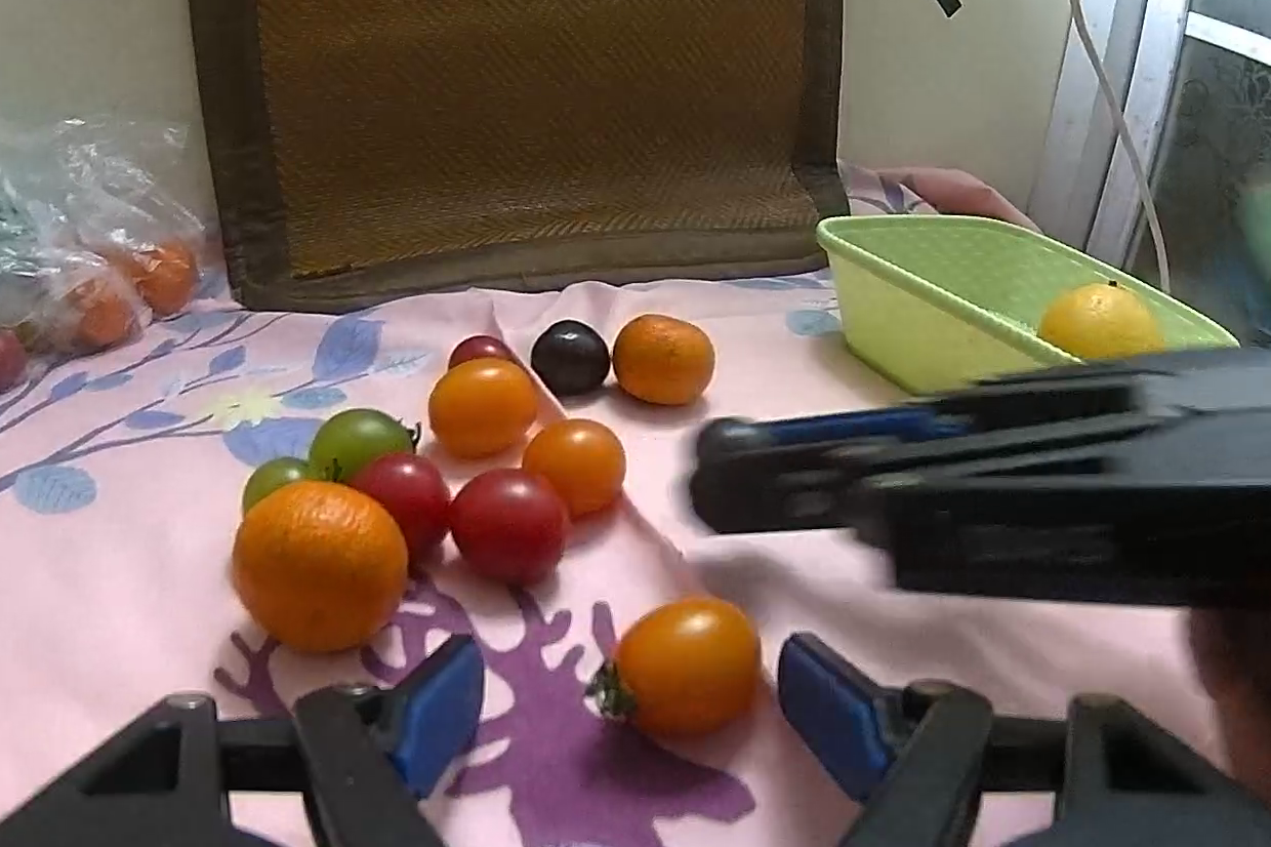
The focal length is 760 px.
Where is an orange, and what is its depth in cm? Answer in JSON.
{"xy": [318, 561], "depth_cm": 14.9}
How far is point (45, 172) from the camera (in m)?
0.268
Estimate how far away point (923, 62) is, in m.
0.475
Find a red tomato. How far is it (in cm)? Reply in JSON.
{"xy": [511, 524], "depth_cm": 18.2}
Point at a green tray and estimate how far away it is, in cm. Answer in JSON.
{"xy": [944, 301], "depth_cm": 25.2}
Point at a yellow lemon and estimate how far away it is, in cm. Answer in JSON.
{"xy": [1098, 320], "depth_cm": 26.7}
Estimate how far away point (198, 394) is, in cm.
25.7
